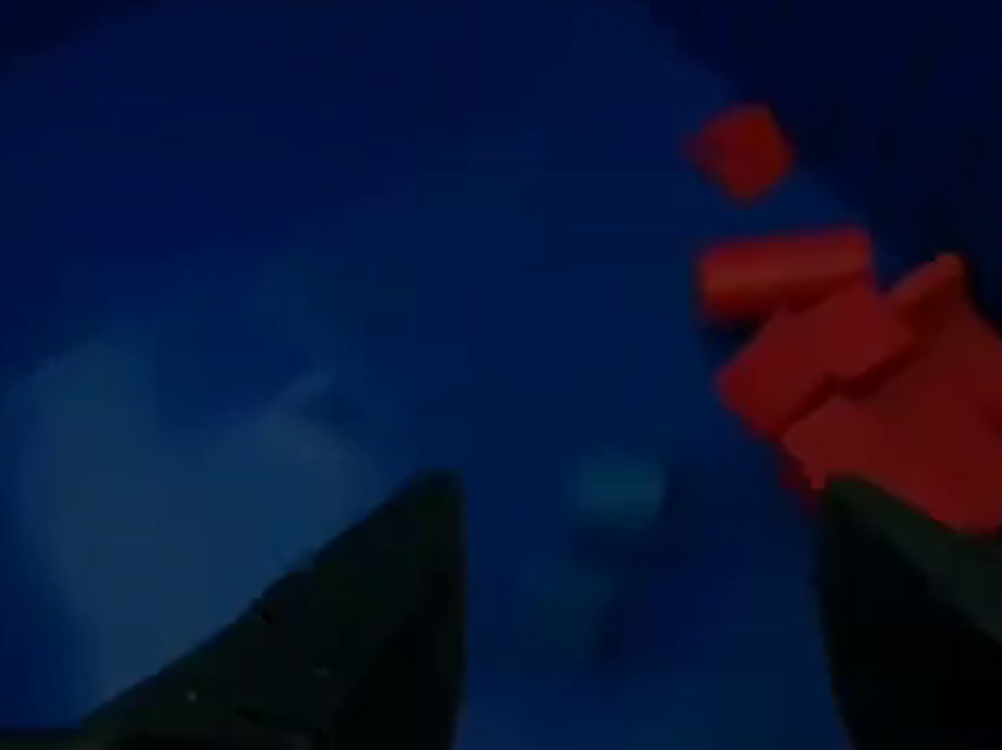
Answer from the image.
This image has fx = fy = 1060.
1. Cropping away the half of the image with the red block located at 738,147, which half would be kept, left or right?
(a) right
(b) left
b
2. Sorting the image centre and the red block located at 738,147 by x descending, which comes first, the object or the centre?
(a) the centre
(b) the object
b
